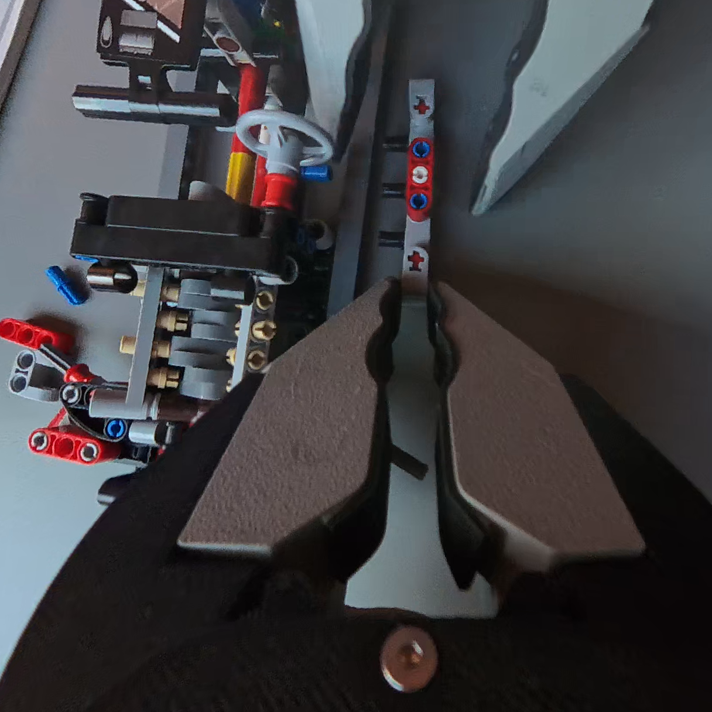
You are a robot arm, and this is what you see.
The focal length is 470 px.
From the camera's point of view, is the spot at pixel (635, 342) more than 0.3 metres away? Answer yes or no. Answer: no
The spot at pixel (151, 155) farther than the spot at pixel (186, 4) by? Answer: 0.072 metres
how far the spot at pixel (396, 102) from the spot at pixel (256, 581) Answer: 0.152 metres
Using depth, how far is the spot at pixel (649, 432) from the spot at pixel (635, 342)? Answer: 0.028 metres
